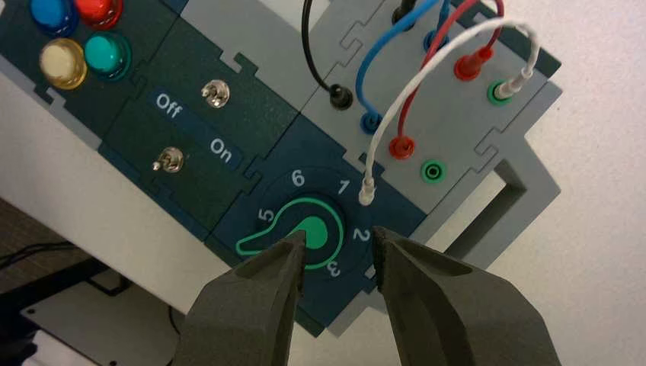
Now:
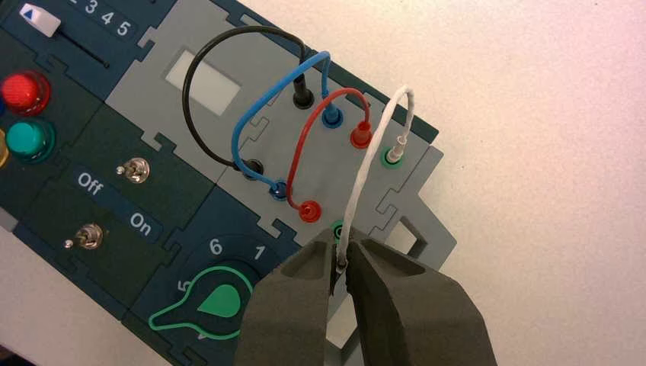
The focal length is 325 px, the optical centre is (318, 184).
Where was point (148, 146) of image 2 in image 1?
[228, 68]
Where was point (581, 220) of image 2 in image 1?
out of view
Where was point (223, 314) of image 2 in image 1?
[310, 245]
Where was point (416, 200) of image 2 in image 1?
[521, 141]
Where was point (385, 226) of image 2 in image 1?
[481, 168]
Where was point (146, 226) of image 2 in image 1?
[227, 153]
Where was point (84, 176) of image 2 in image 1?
[163, 97]
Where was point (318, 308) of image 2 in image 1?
on the gripper
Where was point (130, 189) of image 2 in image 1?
[209, 113]
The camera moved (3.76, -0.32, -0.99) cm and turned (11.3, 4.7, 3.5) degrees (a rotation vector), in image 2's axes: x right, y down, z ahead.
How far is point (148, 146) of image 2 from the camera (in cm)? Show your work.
Same point in image 1: (228, 68)
Lens distortion: small
Without the rotation = (228, 68) rotated by (-11.3, -4.7, -3.5) degrees = (199, 141)
Shift in x = 199 - 148 = 51 px
Pixels from centre = 199 - 318 = -119 px
Depth = (focal length * move right - pixels from centre * move ahead) / shift = (325 * 3.76 - (-119) * (-0.99)) / 51 = (1222 - 117.81) / 51 = 1104.19 / 51 = 21.7 cm
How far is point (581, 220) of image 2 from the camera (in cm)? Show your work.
Same point in image 1: out of view, so can't triangulate
Estimated depth ≈ 27.6 cm
